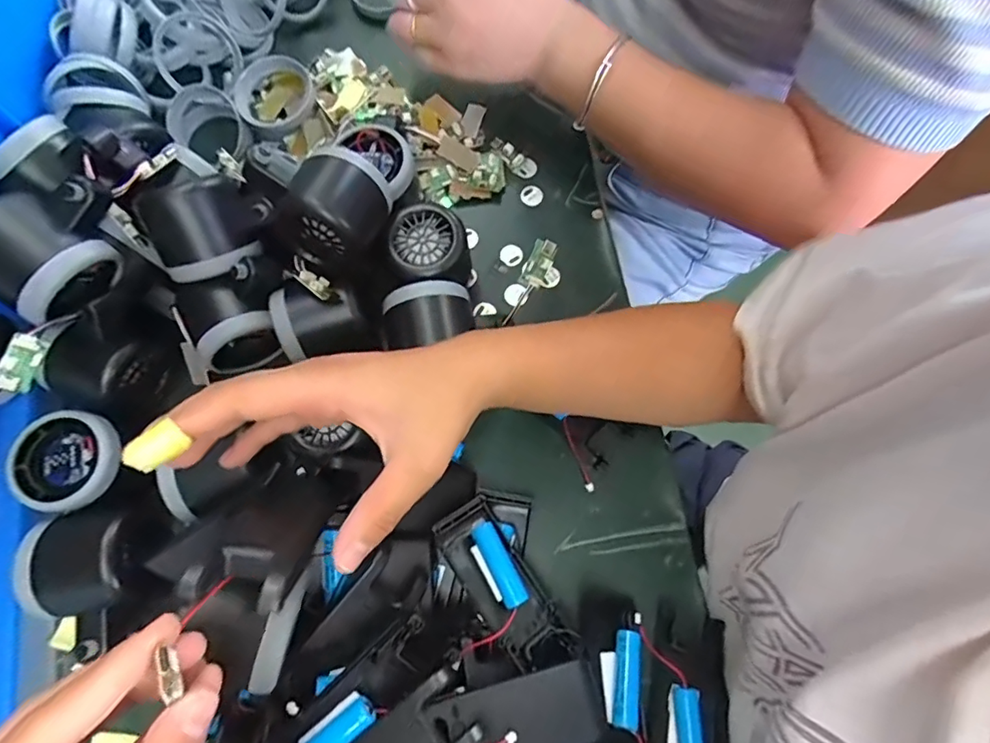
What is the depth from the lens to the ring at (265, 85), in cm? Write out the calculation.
Opposite edges: (246, 123), (303, 65)
True size across the view ~ 6.2 cm
Apparent size = sqrt((303 - 246)**2 + (123 - 65)**2) = 81 px
Focal length ~ 510 px
Depth = focal length * true size / apparent size = 510 * 6.2 / 81 = 39.0 cm
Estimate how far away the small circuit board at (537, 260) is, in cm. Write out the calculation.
Opposite edges: (550, 240), (528, 287)
True size across the view ~ 3.3 cm
Apparent size = sqrt((550 - 528)**2 + (287 - 240)**2) = 52 px
Depth = focal length * true size / apparent size = 510 * 3.3 / 52 = 32.4 cm
